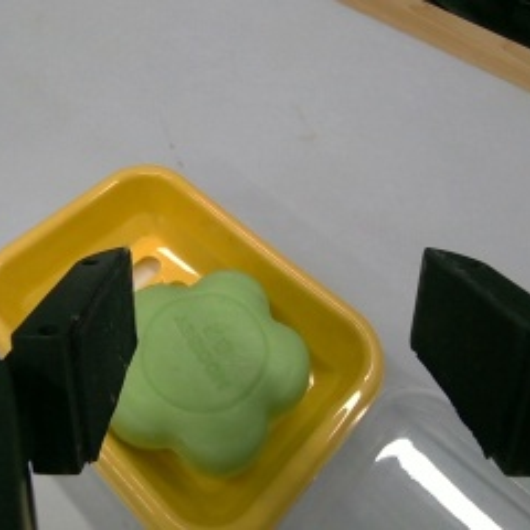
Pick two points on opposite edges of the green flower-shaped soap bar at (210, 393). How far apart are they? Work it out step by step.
Actual size: about 6.1 cm
Edges: (196, 468), (235, 273)
Apparent size = sqrt((235 - 196)^2 + (468 - 273)^2) = 199 px
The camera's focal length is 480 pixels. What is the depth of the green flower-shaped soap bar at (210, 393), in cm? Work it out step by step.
Distance from the camera = focal length * actual size / apparent size = 480 * 6.1 / 199 = 14.7 cm
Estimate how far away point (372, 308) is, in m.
0.205
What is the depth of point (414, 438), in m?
0.176
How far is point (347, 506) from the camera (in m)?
0.163
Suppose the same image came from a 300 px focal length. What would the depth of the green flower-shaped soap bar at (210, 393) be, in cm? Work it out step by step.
Distance from the camera = focal length * actual size / apparent size = 300 * 6.1 / 199 = 9.2 cm
